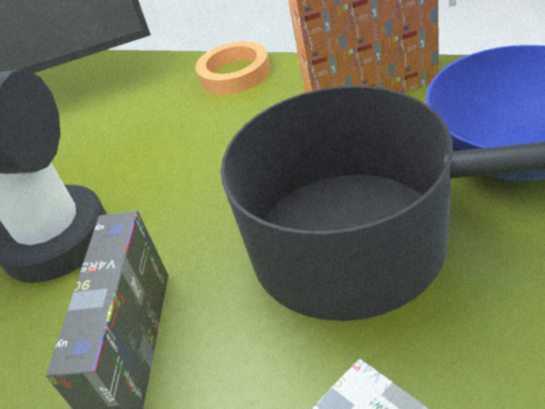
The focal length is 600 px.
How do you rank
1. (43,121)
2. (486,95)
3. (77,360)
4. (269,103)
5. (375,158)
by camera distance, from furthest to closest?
(269,103) → (486,95) → (375,158) → (43,121) → (77,360)

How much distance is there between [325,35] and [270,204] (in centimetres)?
20.9

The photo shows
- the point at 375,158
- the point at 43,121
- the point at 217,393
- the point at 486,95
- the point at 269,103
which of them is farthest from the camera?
the point at 269,103

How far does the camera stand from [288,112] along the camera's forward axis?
59.6cm

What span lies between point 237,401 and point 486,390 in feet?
0.643

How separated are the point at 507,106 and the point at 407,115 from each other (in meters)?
0.177

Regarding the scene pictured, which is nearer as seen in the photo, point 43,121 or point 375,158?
point 43,121

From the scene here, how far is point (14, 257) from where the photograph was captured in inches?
24.31

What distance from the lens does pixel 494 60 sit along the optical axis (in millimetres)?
668

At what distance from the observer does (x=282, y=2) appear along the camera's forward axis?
2.600 metres

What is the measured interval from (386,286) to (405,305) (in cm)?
4.1

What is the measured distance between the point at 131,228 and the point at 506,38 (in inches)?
73.86

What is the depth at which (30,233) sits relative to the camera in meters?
0.617

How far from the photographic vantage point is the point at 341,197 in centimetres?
63.5

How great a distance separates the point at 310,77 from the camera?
0.716m

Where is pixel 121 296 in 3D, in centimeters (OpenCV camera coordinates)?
(-12.3, 7.5, 48.3)

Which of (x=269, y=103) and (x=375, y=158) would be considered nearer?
(x=375, y=158)

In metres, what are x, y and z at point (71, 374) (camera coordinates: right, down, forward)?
(-0.144, 0.121, 0.425)

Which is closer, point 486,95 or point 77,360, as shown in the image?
point 77,360

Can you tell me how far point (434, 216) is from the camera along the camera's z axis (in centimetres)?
48.1

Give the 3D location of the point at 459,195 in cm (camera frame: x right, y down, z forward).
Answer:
(19.1, -0.9, 60.9)

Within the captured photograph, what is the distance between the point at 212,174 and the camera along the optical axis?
0.713 m

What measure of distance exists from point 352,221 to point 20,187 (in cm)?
33.0
